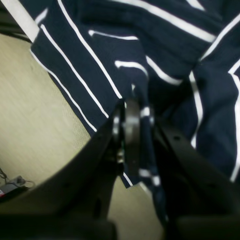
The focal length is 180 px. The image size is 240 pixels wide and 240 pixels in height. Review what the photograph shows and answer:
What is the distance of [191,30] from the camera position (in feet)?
0.41

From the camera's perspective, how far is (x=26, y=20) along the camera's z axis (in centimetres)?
18.2

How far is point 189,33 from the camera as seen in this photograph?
125 millimetres

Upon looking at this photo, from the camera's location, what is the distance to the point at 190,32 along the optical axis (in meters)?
0.12

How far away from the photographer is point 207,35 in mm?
124

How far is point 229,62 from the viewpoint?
0.421 ft

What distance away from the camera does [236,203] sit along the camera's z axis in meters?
0.05
